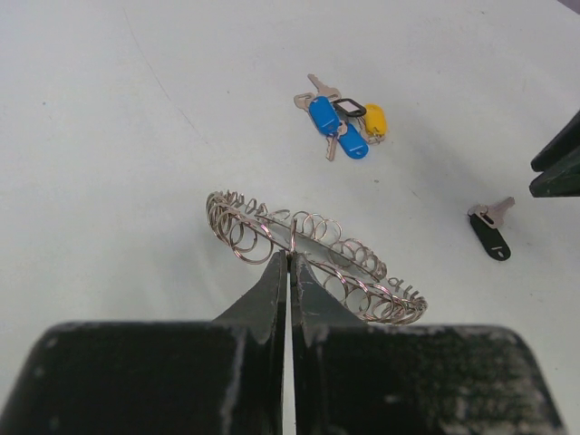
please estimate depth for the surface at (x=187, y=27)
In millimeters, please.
428
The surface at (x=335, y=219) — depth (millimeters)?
300
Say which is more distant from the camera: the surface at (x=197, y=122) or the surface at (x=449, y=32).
surface at (x=449, y=32)
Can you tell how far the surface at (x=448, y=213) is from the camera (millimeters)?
318
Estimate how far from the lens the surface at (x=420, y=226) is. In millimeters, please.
307
